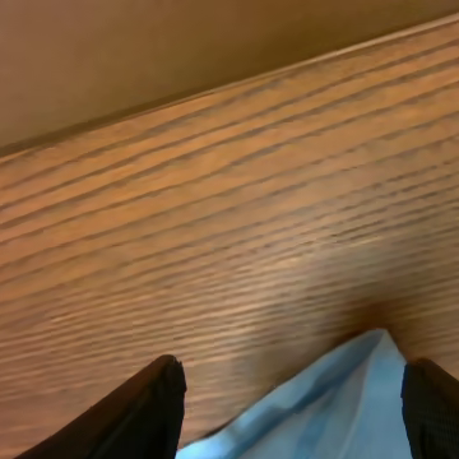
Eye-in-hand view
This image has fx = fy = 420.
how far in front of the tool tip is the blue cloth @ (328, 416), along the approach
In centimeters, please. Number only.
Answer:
4.0
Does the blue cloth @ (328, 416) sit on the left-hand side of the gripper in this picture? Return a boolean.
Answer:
False
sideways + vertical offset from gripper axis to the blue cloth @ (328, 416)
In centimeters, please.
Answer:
right: 1.4, down: 5.7
